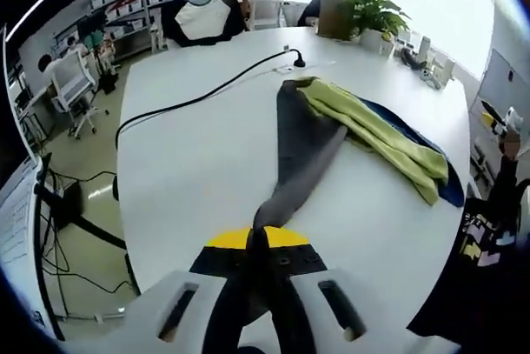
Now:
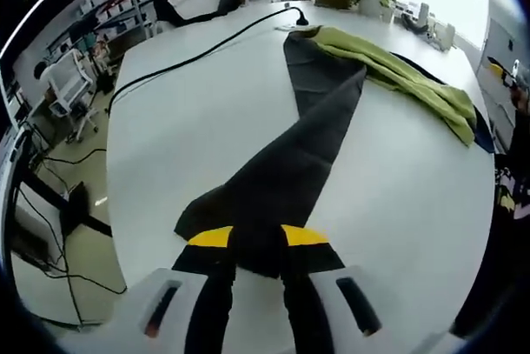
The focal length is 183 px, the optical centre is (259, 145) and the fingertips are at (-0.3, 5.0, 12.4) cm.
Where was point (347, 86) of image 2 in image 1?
[325, 149]
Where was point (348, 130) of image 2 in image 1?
[320, 194]
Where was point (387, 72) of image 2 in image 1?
[365, 136]
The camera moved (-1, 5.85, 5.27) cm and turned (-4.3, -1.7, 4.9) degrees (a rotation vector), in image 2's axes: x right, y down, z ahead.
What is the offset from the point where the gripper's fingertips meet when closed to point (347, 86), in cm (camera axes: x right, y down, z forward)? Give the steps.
In image 1: (325, 149)
Lens distortion: too large to triangulate
Estimated depth ≈ 21.4 cm
Right of the camera ≈ 11.6 cm
Down from the camera ≈ -7.8 cm
Offset = (right, down, depth) - fingertips = (11.6, -7.8, 21.4) - (-0.3, 5.0, 12.4) = (11.9, -12.8, 9.0) cm
Between the fingers? no
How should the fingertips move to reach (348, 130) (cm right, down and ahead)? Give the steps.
In image 1: (320, 194)
Lens distortion: too large to triangulate
Estimated depth ≈ 17.7 cm
Right of the camera ≈ 9.5 cm
Down from the camera ≈ -1.7 cm
Offset = (right, down, depth) - fingertips = (9.5, -1.7, 17.7) - (-0.3, 5.0, 12.4) = (9.8, -6.7, 5.3) cm
Between the fingers? no
